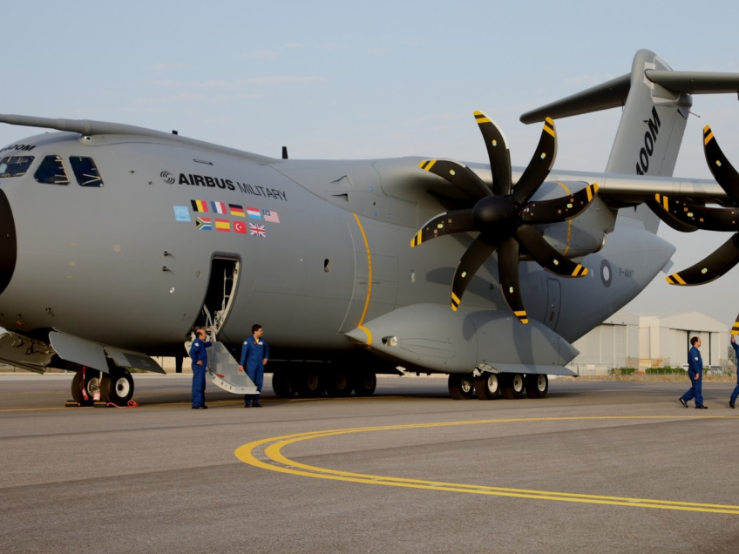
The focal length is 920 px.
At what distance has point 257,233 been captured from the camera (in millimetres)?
16922

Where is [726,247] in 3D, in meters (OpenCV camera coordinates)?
(7.22, -0.59, 18.82)

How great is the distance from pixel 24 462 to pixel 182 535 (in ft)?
12.1

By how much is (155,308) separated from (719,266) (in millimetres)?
11220

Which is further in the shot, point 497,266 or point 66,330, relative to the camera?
point 497,266

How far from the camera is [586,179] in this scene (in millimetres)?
20400

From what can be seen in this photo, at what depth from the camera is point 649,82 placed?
2536 centimetres

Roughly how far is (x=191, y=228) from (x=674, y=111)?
1606 cm

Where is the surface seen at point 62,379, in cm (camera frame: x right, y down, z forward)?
(-1473, 491, 4386)

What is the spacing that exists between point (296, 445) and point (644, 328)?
71337 mm

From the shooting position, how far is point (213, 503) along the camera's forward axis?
6033mm

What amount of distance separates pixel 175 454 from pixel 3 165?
839 cm

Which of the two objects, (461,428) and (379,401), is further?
(379,401)

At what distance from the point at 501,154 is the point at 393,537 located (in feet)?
47.7

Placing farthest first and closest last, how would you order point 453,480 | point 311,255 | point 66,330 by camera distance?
point 311,255
point 66,330
point 453,480

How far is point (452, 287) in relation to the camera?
64.4ft

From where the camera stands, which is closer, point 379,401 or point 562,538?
point 562,538

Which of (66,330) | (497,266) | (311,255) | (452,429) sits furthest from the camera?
(497,266)

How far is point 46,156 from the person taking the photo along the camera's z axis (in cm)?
1516

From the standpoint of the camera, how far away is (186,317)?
16121 mm

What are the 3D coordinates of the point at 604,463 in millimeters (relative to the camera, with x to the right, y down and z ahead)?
(2101, 1672, 8335)

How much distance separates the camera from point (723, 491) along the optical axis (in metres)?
6.75

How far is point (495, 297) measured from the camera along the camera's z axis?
2198 centimetres
